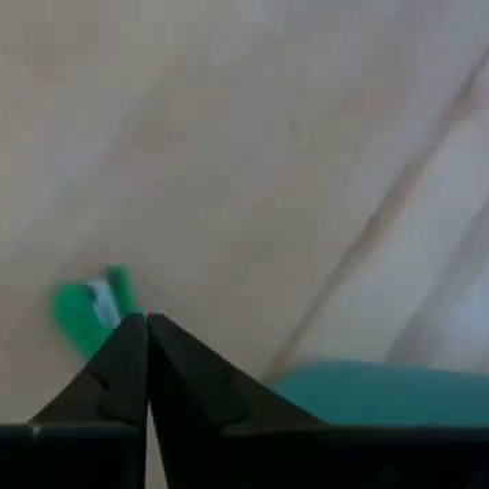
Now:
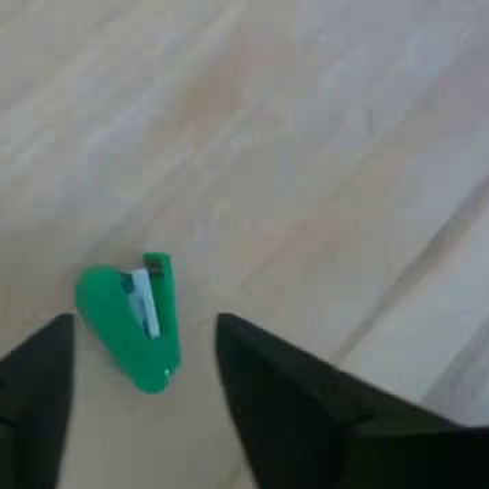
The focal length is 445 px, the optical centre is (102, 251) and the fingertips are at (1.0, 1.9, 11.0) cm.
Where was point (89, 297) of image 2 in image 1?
[65, 311]
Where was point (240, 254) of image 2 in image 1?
[190, 254]
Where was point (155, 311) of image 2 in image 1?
[118, 314]
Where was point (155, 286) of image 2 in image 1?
[116, 294]
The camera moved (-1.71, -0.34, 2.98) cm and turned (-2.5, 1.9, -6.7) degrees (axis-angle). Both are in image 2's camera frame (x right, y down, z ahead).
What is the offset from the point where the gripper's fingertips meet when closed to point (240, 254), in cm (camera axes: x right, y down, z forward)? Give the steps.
In image 1: (190, 254)
Lens distortion: small
Without the rotation = (190, 254) rotated by (2.5, -1.9, 6.7) degrees = (175, 244)
Disparity in x = 175 - 240 = -65 px
Pixels from centre = 175 - 102 = 73 px
Depth = (focal length · move right - pixels from centre · move ahead) / disparity = (445 · (-1.71) - 73 · 2.98) / (-65) = (-760.95 - 217.54) / (-65) = -978.49 / (-65) = 15.1 cm
Right of the camera = (x - centre x) · depth / focal length = (240 - 102) · 15.1 / 445 = 4.7 cm
Down from the camera = (y - centre y) · depth / focal length = (254 - 251) · 15.1 / 445 = 0.1 cm
From the fingertips = (right, down, depth) - fingertips = (4.7, 0.1, 15.1) - (1.0, 1.9, 11.0) = (3.7, -1.8, 4.1) cm
Would closing now pinch that exact spot? no
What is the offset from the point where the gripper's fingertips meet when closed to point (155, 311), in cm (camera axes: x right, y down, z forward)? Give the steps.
In image 1: (118, 314)
Lens distortion: small
Without the rotation = (118, 314) rotated by (2.5, -1.9, 6.7) degrees = (97, 295)
Disparity in x = 97 - 155 = -58 px
Pixels from centre = 97 - 102 = -5 px
Depth = (focal length · move right - pixels from centre · move ahead) / disparity = (445 · (-1.71) - (-5) · 2.98) / (-58) = (-760.95 - (-14.9)) / (-58) = -746.05 / (-58) = 12.9 cm
Right of the camera = (x - centre x) · depth / focal length = (155 - 102) · 12.9 / 445 = 1.5 cm
Down from the camera = (y - centre y) · depth / focal length = (311 - 251) · 12.9 / 445 = 1.7 cm
From the fingertips = (right, down, depth) - fingertips = (1.5, 1.7, 12.9) - (1.0, 1.9, 11.0) = (0.5, -0.2, 1.9) cm
Would closing now pinch that exact spot? no
